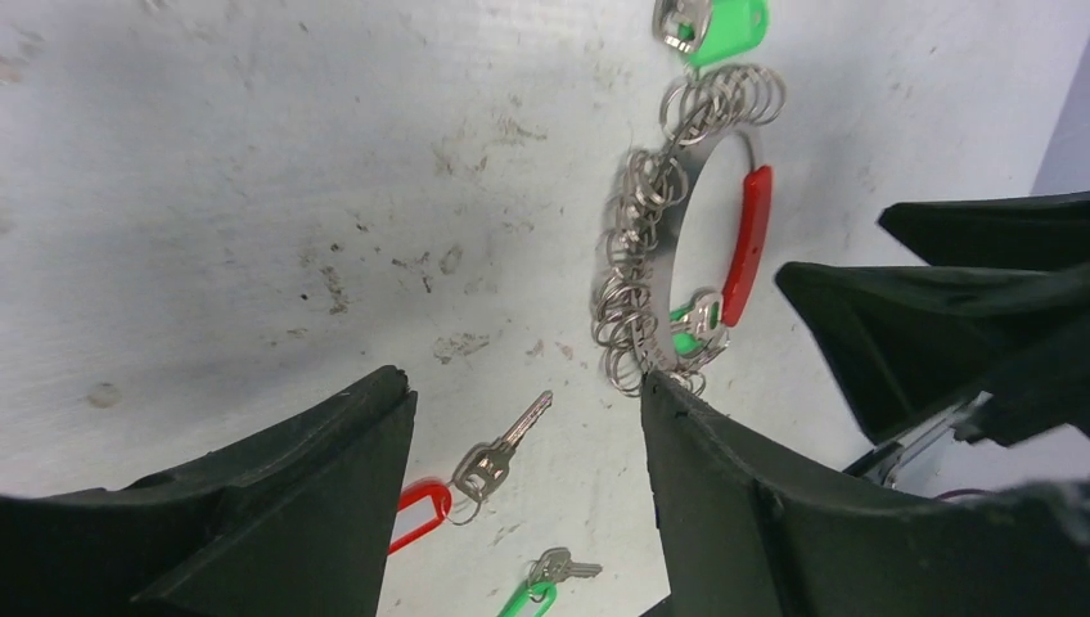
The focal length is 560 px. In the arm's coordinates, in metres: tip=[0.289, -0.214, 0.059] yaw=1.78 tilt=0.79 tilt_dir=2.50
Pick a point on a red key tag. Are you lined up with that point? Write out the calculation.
Red key tag: at (426, 501)
Going straight down, the gripper lands at: (434, 317)
Error right in the image: about -0.010 m
Error up in the image: about -0.072 m
Image right, in the arm's axes = (cos(yaw), sin(yaw)) = (cos(1.78), sin(1.78)) = (-0.208, 0.978)
Image up, in the arm's axes = (-sin(yaw), cos(yaw)) = (-0.978, -0.208)
Move = error right * image right + error up * image up = -0.010 * (-0.208, 0.978) + (-0.072) * (-0.978, -0.208) = (0.072, 0.005) m
New position = tip + move = (0.289, -0.214) + (0.072, 0.005) = (0.361, -0.209) m
Length of the move = sqrt(0.072^2 + 0.005^2) = 0.072 m
Lined up (within 0.02 m)? 0.072 >= 0.02, so no
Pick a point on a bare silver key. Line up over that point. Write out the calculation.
Bare silver key: at (482, 469)
Going straight down, the gripper lands at: (434, 317)
Error right in the image: about 0.016 m
Error up in the image: about -0.071 m
Image right, in the arm's axes = (cos(yaw), sin(yaw)) = (cos(1.78), sin(1.78)) = (-0.208, 0.978)
Image up, in the arm's axes = (-sin(yaw), cos(yaw)) = (-0.978, -0.208)
Move = error right * image right + error up * image up = 0.016 * (-0.208, 0.978) + (-0.071) * (-0.978, -0.208) = (0.066, 0.030) m
New position = tip + move = (0.289, -0.214) + (0.066, 0.030) = (0.355, -0.184) m
Length of the move = sqrt(0.066^2 + 0.030^2) = 0.072 m
Lined up before the move (within 0.02 m)? 0.072 >= 0.02, so no
